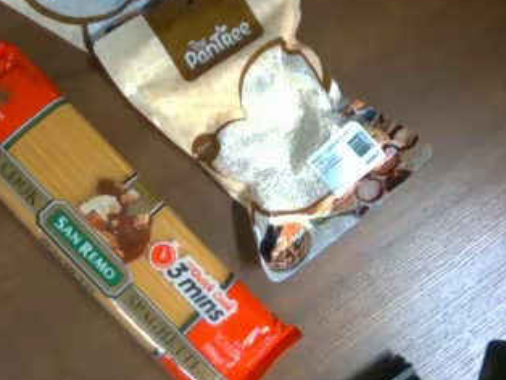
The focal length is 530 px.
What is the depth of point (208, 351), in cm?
37.5
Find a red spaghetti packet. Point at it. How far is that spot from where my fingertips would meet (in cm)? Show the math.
Where the fingertips would meet: pixel (221, 367), depth ≈ 9.5 cm
Red spaghetti packet: pixel (110, 231), depth ≈ 37.0 cm
Ahead = object depth - fingertip depth = 37.0 - 9.5 = 27.5 cm
Right of the fingertips ≈ -7.9 cm
Down from the fingertips ≈ 0.5 cm
Straight-line distance = sqrt(ahead^2 + right^2 + down^2) = sqrt(27.5^2 + (-7.9)^2 + 0.5^2) = 28.6 cm
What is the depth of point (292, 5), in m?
0.397
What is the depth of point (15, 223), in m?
0.396
